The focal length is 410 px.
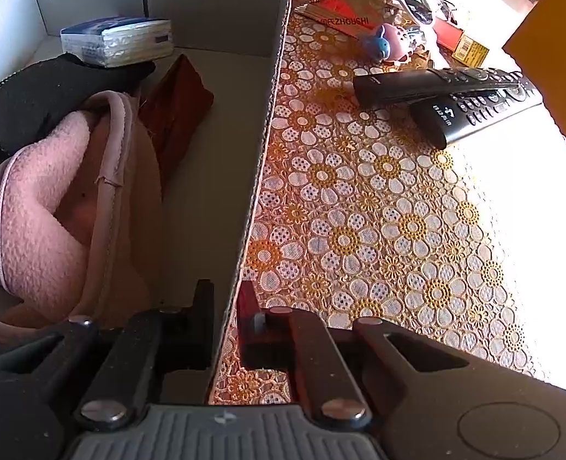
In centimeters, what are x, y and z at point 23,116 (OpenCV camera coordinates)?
(-11.8, -5.1, 15.4)

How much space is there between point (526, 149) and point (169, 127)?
290 mm

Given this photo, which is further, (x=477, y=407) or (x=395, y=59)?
(x=395, y=59)

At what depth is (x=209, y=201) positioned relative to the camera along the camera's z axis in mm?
237

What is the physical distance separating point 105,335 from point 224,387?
12.7 centimetres

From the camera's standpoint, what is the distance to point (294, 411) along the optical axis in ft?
0.20

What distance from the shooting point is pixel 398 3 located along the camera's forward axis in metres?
0.31

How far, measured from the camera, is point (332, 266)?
23.3 centimetres

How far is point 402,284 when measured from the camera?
23.5 cm

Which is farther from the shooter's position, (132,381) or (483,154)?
(483,154)

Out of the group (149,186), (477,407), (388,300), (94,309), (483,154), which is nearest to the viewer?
(477,407)

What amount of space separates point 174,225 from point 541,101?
0.35 meters

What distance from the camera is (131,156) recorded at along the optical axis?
0.16 meters

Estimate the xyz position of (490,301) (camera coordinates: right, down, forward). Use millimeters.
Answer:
(136, 48, 240)

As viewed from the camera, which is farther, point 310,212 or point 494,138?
point 494,138

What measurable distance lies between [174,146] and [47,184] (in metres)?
0.10

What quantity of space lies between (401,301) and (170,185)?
15.4 cm

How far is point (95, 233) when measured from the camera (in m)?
0.14

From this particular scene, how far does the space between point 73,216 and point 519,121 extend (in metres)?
0.36

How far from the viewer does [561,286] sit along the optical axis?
254mm

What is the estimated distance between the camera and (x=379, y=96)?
28.0cm

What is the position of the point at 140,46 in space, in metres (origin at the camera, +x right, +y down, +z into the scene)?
(-0.085, -0.112, 0.220)

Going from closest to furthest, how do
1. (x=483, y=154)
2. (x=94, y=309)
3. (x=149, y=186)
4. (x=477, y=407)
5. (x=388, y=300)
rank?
1. (x=477, y=407)
2. (x=94, y=309)
3. (x=149, y=186)
4. (x=388, y=300)
5. (x=483, y=154)
